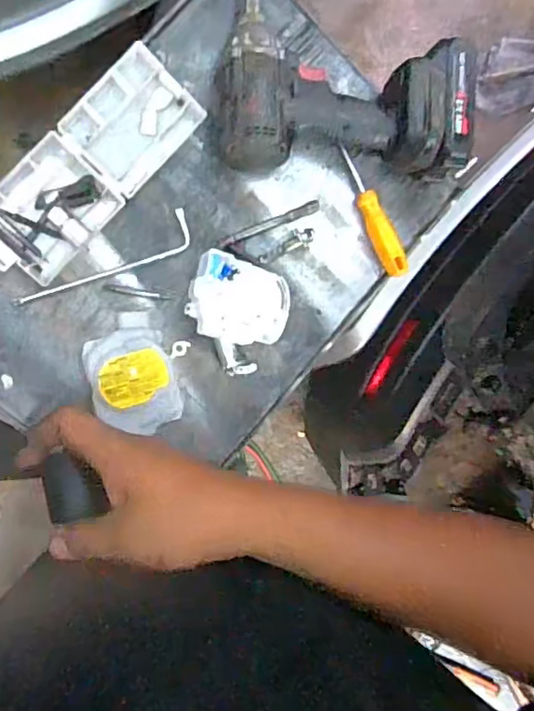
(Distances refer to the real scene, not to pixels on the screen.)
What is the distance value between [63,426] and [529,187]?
983 millimetres

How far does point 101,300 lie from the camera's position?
526 mm

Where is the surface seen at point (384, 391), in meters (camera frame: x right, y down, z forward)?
(0.230, 0.072, 1.120)

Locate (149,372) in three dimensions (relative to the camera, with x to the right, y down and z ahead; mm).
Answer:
(-105, 16, 498)

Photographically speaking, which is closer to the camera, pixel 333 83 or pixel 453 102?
pixel 453 102

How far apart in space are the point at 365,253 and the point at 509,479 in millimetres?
646

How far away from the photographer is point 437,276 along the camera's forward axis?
1073mm

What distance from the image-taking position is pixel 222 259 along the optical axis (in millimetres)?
513

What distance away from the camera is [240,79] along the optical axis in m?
0.496

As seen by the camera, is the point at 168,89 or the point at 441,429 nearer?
the point at 168,89

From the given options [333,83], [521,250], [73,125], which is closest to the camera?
[73,125]

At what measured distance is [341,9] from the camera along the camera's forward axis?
58.39 inches

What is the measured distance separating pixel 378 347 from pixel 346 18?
910 mm

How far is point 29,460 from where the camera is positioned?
36.1 centimetres

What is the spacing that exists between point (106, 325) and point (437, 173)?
0.349 meters

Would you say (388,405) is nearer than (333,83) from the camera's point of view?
No

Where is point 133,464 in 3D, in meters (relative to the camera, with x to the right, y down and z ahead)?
(-0.081, 0.066, 0.336)

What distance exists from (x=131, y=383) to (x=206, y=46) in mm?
326

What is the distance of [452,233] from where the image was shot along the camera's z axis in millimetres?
1119

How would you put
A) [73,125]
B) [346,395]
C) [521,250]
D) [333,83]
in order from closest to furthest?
[73,125] → [333,83] → [521,250] → [346,395]

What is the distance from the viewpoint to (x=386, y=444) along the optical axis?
112.6 cm

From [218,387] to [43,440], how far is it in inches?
8.48

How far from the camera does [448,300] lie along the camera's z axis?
1037 mm
